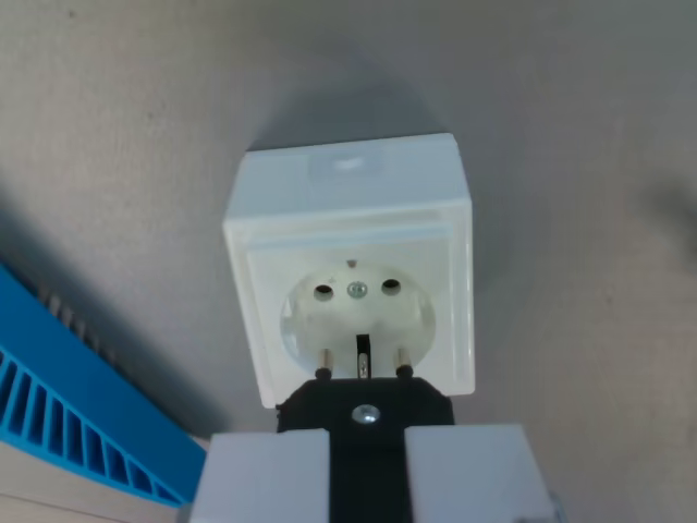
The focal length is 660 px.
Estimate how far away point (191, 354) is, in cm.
23.6
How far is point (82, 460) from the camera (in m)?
0.221
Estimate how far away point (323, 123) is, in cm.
19.3
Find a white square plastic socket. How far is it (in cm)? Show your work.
Location: (350, 234)
Endpoints: (234, 278), (470, 263)
Apparent size = sqrt((470 - 234)^2 + (278 - 263)^2) = 236 px
Actual size: about 5.8 cm
Depth = focal length * actual size / apparent size = 660 * 5.8 / 236 = 16.2 cm
